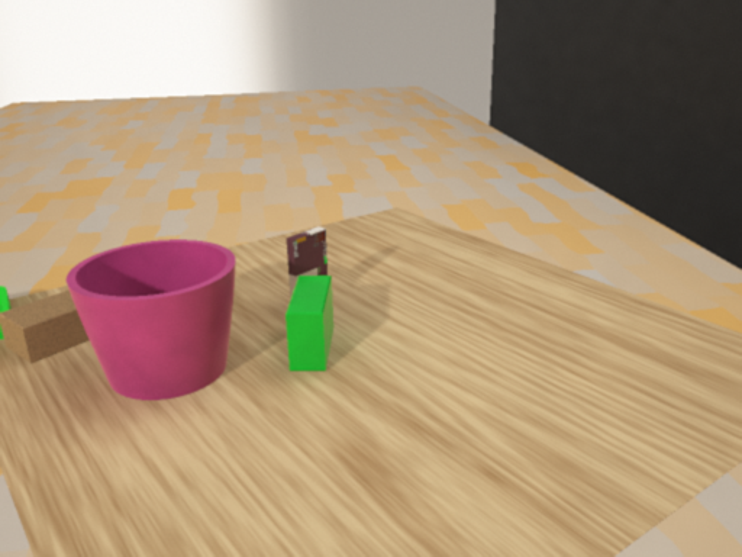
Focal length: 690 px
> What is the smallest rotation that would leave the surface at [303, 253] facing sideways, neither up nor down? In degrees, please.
0
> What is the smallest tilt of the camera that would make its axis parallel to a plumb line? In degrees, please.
67
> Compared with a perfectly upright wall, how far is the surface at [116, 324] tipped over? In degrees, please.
9
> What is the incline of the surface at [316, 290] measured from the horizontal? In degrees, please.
0
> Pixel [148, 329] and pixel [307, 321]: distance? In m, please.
0.09
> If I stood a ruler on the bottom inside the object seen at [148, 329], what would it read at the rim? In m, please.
0.06
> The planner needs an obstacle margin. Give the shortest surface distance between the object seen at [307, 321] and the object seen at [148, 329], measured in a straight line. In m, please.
0.03
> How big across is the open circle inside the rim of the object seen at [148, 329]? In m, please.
0.08
